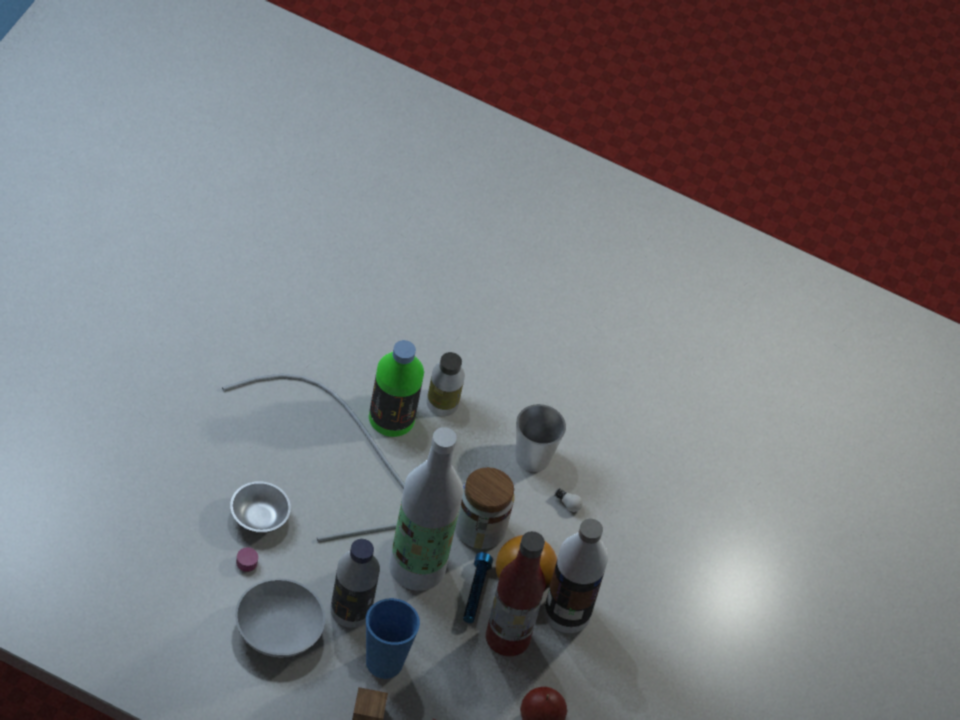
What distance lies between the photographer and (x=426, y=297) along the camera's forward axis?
14.864 ft

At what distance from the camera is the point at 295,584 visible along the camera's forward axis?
4.181 metres

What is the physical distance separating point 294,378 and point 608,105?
175.7cm

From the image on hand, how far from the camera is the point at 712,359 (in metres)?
4.531

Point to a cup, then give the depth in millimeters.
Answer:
[538,436], 4388 millimeters

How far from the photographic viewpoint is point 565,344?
14.807ft

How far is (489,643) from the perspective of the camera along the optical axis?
4.195 metres

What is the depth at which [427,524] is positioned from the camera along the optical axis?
411.1 centimetres

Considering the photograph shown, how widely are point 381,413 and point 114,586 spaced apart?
442 millimetres

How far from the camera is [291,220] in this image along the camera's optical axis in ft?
15.030

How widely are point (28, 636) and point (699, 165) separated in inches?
87.05

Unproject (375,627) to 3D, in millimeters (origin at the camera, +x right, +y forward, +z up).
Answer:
(-135, 4132, -345)

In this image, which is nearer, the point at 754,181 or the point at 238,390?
the point at 238,390

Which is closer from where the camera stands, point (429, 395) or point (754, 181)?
point (429, 395)

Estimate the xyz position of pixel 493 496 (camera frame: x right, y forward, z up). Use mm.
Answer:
(18, 4219, -180)

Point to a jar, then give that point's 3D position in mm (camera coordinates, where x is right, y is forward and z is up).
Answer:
(485, 508), at (7, 4211, -195)

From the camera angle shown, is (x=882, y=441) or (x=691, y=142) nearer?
(x=882, y=441)

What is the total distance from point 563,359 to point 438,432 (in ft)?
1.678

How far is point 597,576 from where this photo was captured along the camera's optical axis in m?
4.129
